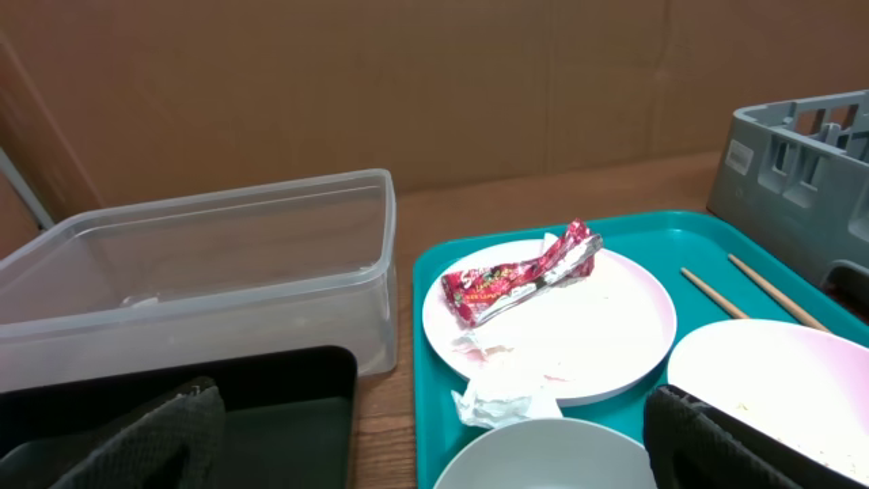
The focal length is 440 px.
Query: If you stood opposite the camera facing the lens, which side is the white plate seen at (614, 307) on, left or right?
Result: Left
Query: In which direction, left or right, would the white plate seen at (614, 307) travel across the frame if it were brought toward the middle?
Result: Left
